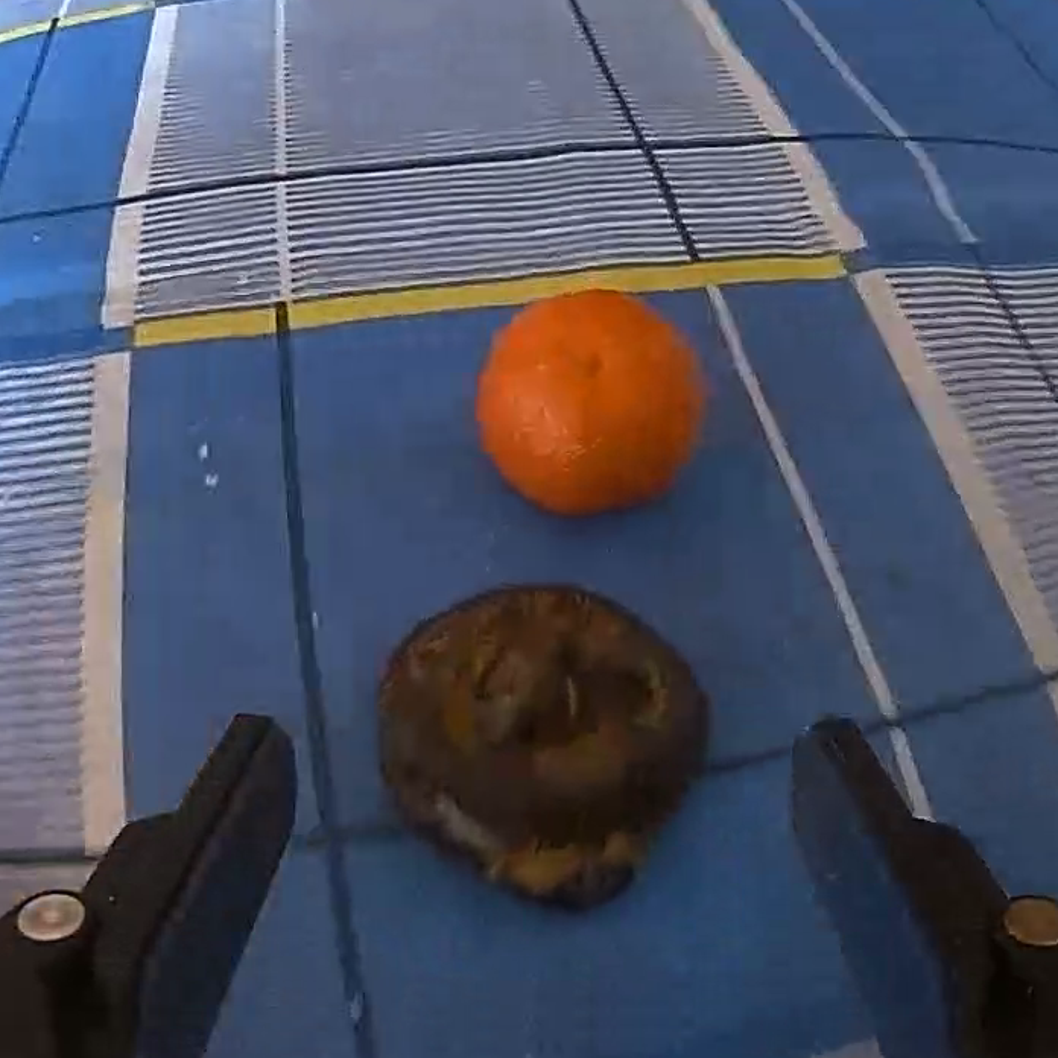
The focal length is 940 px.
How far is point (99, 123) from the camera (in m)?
0.226
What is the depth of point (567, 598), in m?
0.139
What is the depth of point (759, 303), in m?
0.204
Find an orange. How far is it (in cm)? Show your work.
Location: (593, 394)
Opposite edges: (480, 425), (698, 377)
Apparent size = √((698 - 480)² + (425 - 377)²) = 223 px
True size ≈ 3.8 cm
Distance = focal length × true size / apparent size = 940 × 3.8 / 223 = 16.0 cm
